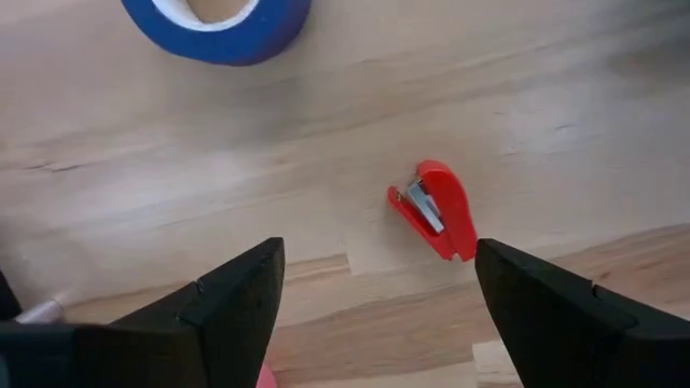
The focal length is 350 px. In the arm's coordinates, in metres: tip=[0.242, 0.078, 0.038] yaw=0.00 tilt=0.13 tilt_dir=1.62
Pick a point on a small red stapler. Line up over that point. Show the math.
Small red stapler: pixel (437, 210)
Going straight down, the gripper lands at: (372, 220)
Error right in the picture ≈ 0.023 m
Error up in the picture ≈ 0.009 m
Picture right, in the arm's axes = (cos(yaw), sin(yaw)) = (cos(0.00), sin(0.00)) = (1.000, 0.000)
Picture up, in the arm's axes = (-sin(yaw), cos(yaw)) = (0.000, 1.000)
Move = error right × picture right + error up × picture up = 0.023 × (1.000, 0.000) + 0.009 × (0.000, 1.000) = (0.023, 0.009) m
Target = tip + move = (0.242, 0.078) + (0.023, 0.009) = (0.265, 0.087) m
Distance to move = √(0.023² + 0.009²) = 0.025 m
Already lined up (within 0.02 m)? 0.025 ≥ 0.02, so no
